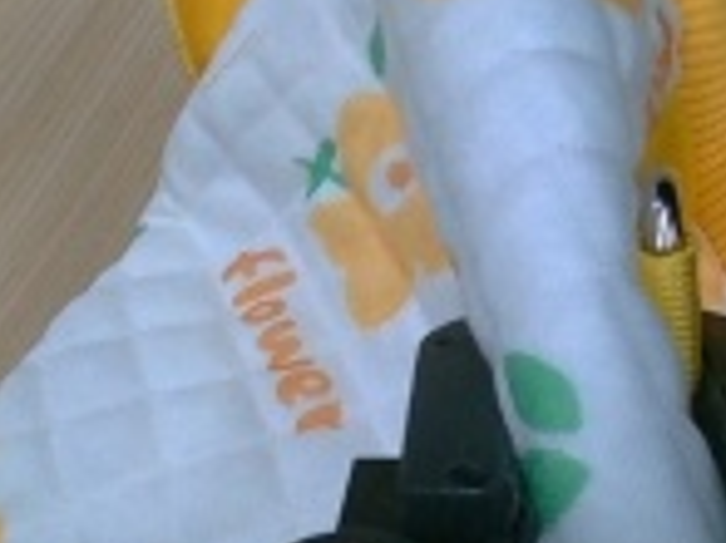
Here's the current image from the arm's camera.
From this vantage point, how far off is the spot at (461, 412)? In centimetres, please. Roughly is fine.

The camera is 8 centimetres from the spot at (461, 412).

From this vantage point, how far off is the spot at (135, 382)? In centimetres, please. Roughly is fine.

The camera is 12 centimetres from the spot at (135, 382).

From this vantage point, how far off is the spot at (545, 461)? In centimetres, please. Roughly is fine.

The camera is 8 centimetres from the spot at (545, 461).

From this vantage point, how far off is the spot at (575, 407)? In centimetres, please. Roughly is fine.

The camera is 8 centimetres from the spot at (575, 407).

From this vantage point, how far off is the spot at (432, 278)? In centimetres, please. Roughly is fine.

The camera is 11 centimetres from the spot at (432, 278).

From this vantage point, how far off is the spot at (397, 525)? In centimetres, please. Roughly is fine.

The camera is 8 centimetres from the spot at (397, 525).

